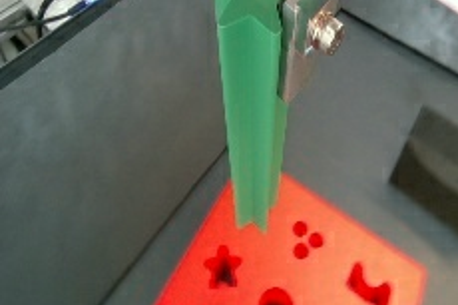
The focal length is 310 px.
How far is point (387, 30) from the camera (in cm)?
59.1
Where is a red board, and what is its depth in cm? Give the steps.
Pixel: (337, 298)
Opposite edges: (174, 275), (425, 275)
Apparent size = 425 - 174 = 251 px
Real size ~ 27.1 cm
Depth = focal length * real size / apparent size = 310 * 27.1 / 251 = 33.5 cm
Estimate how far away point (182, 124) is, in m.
0.435
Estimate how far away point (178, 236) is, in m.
0.413
